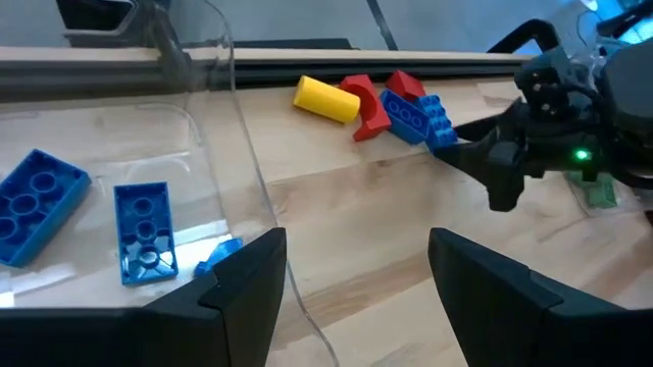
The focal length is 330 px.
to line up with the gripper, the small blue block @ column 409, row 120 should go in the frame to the left.
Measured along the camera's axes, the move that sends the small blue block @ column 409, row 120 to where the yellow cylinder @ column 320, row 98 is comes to 0.097 metres left, 0.011 metres up and 0.050 metres back.
